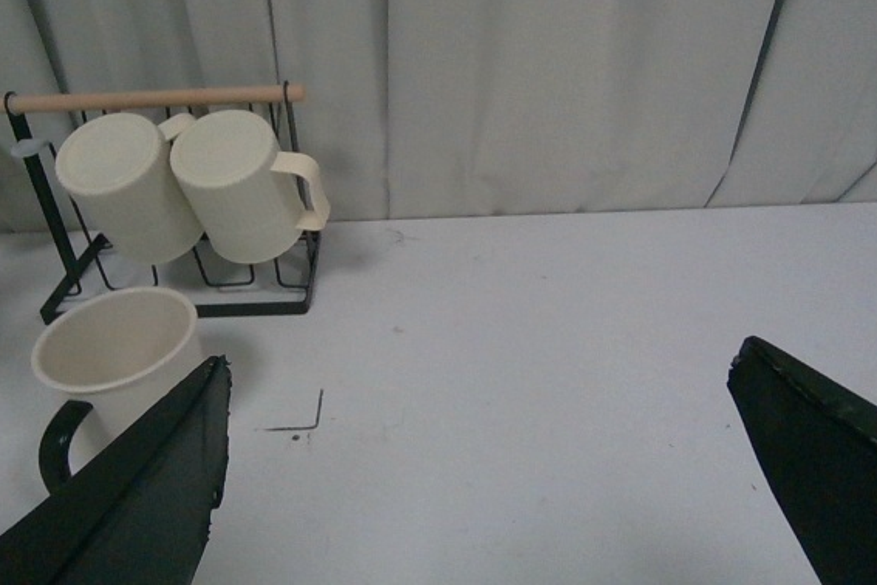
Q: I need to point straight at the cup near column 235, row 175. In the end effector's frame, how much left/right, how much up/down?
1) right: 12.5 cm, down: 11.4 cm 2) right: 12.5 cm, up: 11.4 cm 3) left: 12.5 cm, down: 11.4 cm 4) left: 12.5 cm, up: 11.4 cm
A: 3
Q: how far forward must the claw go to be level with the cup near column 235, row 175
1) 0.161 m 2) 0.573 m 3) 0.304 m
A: 3
